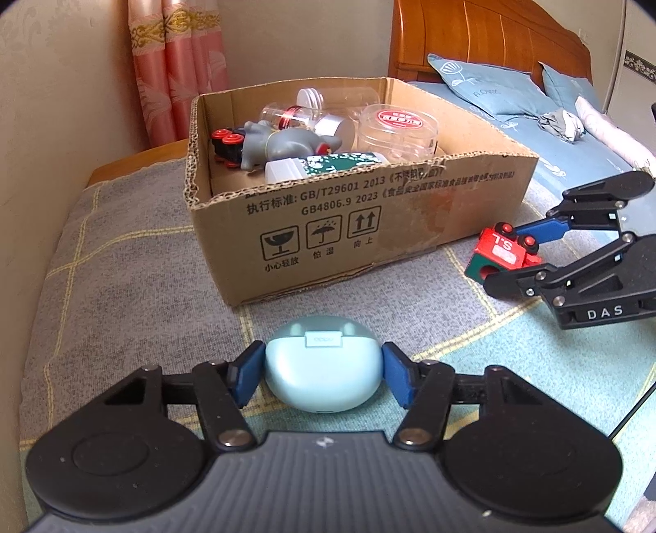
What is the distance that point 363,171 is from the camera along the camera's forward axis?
5.60 inches

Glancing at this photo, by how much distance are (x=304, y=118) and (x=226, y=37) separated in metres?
1.069

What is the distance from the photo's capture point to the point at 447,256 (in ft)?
0.714

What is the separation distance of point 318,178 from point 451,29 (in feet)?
4.637

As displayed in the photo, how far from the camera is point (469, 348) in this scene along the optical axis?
0.167 metres

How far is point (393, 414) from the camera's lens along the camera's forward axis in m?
0.143

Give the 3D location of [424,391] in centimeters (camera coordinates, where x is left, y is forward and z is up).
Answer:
(-2.9, 8.0, -3.4)

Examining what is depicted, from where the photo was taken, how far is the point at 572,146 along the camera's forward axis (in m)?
0.771

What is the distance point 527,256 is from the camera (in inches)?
7.24

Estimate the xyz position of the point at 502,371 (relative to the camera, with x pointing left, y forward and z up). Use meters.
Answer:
(-0.059, 0.086, -0.032)

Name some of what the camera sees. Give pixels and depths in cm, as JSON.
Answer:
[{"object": "pale mint earbud case", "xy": [322, 362], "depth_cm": 13.2}, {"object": "grey checked cloth", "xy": [122, 295], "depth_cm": 18.1}]

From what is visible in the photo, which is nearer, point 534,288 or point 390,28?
point 534,288

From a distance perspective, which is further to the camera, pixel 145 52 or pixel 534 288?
pixel 145 52

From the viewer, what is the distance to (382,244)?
0.189 m

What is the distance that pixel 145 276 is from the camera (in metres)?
0.193

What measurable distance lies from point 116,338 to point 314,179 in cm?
15.6

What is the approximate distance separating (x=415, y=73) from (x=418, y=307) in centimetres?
126.8

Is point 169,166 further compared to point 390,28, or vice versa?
point 390,28
